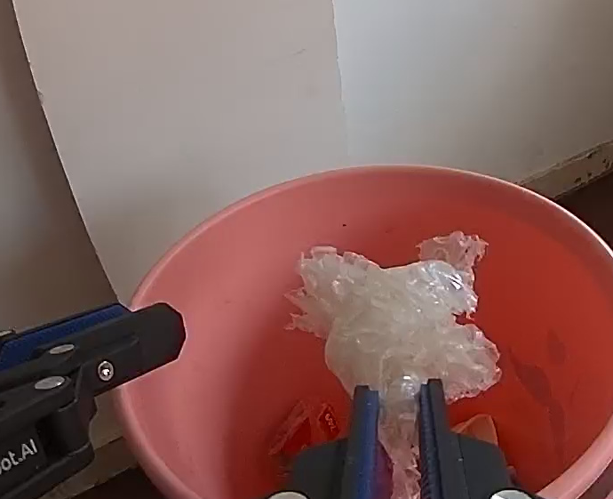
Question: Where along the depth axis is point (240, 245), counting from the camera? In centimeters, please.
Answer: 30.0 cm

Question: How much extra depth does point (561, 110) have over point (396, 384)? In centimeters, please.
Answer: 91.5 cm

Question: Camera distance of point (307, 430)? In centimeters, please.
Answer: 34.7 cm

